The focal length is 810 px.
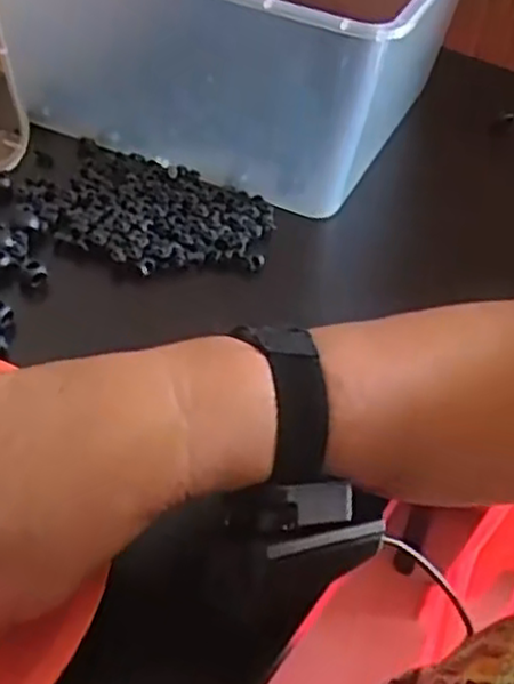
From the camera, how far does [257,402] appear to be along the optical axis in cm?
27.7

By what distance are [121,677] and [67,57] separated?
377mm

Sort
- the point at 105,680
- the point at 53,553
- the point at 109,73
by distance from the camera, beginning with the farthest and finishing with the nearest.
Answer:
the point at 109,73, the point at 105,680, the point at 53,553

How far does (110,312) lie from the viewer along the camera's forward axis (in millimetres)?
454

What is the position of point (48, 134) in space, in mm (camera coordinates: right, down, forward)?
(-143, -143, 547)

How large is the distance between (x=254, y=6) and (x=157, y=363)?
226mm

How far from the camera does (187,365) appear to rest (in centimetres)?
28.0

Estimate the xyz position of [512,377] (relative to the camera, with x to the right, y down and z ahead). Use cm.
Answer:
(9.8, 1.3, 30.8)

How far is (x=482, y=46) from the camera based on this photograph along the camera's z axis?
0.771 metres

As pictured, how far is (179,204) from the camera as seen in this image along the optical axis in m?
0.500

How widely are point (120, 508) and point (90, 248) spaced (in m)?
0.236

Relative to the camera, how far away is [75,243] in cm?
46.5

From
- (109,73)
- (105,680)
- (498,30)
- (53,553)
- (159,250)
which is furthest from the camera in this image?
(498,30)

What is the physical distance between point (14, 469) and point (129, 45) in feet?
1.051

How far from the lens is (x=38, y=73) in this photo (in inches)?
21.11

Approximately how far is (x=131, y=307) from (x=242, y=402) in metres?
0.199

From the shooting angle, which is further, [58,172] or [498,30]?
[498,30]

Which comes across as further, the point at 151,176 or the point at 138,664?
the point at 151,176

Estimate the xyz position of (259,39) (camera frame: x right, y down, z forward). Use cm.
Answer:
(0.1, -16.7, 43.1)

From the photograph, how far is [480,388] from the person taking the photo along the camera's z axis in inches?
12.08

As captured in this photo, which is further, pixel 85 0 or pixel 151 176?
pixel 151 176

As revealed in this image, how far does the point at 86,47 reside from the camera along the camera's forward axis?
503 mm

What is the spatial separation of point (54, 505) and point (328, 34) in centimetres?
27.6
